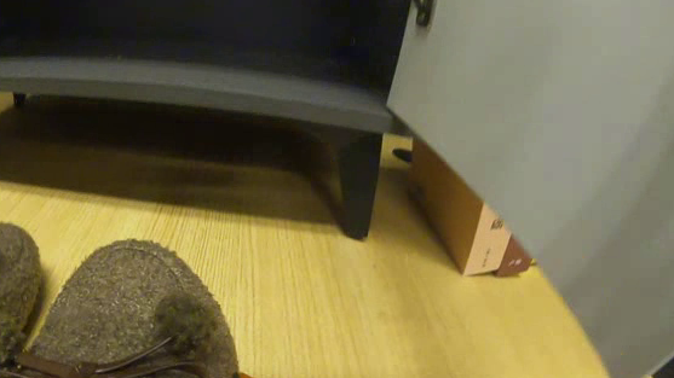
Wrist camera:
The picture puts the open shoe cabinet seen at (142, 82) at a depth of 261mm.
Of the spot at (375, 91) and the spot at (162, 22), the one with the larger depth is the spot at (162, 22).
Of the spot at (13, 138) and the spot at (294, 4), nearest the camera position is the spot at (13, 138).
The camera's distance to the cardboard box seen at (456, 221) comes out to 364mm.
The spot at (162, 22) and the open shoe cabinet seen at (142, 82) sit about 289mm from each other.
